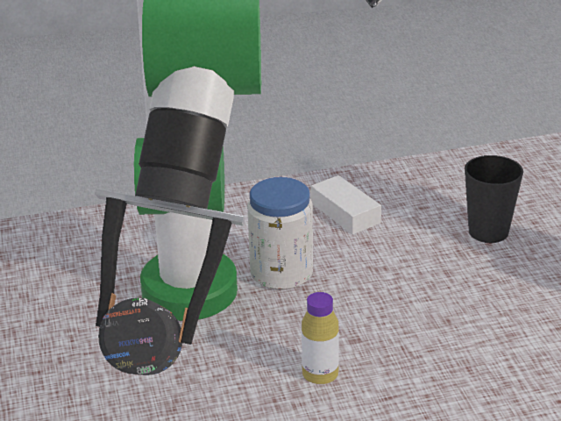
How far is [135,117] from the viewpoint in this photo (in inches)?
136.06

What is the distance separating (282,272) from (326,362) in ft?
0.614

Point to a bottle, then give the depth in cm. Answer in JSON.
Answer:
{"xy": [320, 339], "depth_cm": 138.6}

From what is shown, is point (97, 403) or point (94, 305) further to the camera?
point (94, 305)

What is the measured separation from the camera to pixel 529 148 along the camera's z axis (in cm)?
187.1

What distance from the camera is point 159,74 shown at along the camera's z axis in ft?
3.529

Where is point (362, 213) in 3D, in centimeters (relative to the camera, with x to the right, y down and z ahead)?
(11.3, 0.4, 167.4)

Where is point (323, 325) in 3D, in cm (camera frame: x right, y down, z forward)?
(4.8, 13.1, 138.0)

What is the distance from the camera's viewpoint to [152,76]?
107.8 cm

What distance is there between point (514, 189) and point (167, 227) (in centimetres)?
46.7

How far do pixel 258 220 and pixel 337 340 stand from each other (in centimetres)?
20.8

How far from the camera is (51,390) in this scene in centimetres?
142.3

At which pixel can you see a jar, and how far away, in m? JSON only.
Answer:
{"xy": [280, 232], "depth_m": 1.525}

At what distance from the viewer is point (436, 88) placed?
11.694 ft

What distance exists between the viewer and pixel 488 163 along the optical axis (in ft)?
5.453

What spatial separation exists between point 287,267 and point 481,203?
0.280 metres

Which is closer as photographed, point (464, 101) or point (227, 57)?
point (227, 57)

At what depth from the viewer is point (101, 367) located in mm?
1456
